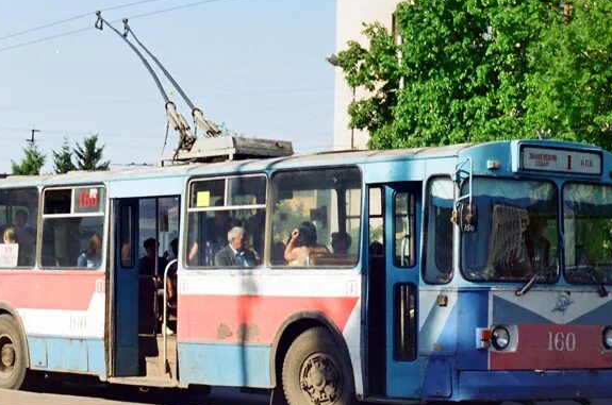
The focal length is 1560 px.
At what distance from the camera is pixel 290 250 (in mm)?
15469

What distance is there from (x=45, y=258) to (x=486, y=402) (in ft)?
20.5

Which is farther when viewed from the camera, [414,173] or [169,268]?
[169,268]

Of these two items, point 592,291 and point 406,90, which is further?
point 406,90

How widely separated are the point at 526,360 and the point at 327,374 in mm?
1999

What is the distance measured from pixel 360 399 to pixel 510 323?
1623 mm

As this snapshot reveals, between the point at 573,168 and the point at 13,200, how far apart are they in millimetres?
7934

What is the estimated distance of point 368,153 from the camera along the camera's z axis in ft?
49.3

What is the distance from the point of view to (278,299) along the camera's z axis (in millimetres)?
15538

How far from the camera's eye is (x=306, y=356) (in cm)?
1518

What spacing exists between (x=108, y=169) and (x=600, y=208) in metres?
6.53

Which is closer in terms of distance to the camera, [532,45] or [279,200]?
[279,200]

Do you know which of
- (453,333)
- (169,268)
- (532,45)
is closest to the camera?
(453,333)

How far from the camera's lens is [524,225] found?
46.6 feet

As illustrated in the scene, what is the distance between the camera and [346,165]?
15005mm

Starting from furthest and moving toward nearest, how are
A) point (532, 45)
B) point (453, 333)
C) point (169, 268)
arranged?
point (532, 45) > point (169, 268) > point (453, 333)

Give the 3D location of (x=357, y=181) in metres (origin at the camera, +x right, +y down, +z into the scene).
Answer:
(0.49, -0.20, 14.88)

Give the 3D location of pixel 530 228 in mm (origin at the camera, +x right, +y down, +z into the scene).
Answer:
(2036, 232, 14231)

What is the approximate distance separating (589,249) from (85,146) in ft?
193

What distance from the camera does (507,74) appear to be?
4610 centimetres

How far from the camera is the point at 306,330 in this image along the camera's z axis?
15287 millimetres

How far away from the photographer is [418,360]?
14119 millimetres

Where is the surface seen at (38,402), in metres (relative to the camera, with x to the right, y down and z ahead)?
(-2.68, 2.01, 15.54)
